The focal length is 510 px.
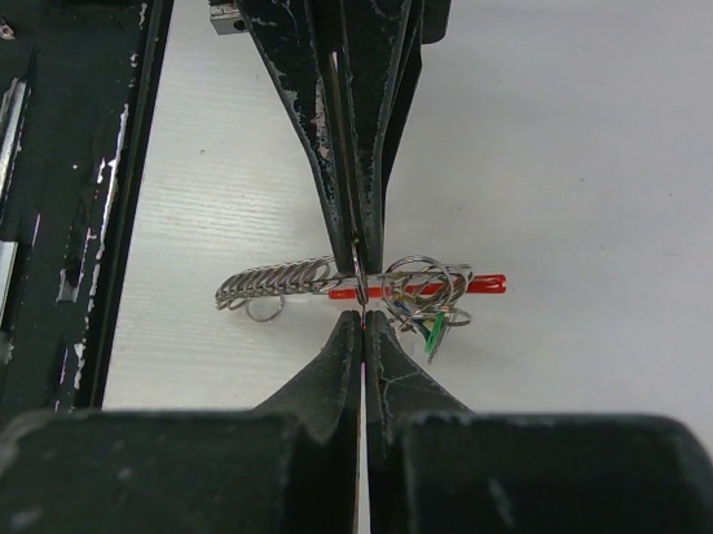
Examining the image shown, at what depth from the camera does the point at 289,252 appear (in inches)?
11.66

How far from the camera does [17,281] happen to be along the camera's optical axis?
11.31 inches

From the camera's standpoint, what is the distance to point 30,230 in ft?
0.957

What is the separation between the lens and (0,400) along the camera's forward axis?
0.908 feet

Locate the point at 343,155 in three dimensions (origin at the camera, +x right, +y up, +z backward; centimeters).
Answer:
(-0.3, 2.9, -13.3)

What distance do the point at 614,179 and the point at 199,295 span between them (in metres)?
0.261

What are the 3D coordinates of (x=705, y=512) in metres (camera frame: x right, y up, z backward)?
(0.022, -0.015, -0.030)

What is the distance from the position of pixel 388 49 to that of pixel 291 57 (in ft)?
0.075

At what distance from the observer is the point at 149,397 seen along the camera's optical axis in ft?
0.924

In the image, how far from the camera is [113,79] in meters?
0.308

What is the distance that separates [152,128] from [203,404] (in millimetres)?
166

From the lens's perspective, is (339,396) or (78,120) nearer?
(339,396)

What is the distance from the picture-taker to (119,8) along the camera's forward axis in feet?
1.033

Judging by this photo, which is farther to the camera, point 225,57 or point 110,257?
point 225,57

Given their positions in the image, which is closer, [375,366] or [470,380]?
[375,366]

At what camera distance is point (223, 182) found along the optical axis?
0.990 feet

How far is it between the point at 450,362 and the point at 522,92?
6.93 inches

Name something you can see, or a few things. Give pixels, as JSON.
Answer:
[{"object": "red strap", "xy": [482, 285]}, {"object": "chain", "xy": [268, 283]}, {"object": "green-headed key", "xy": [436, 331]}]
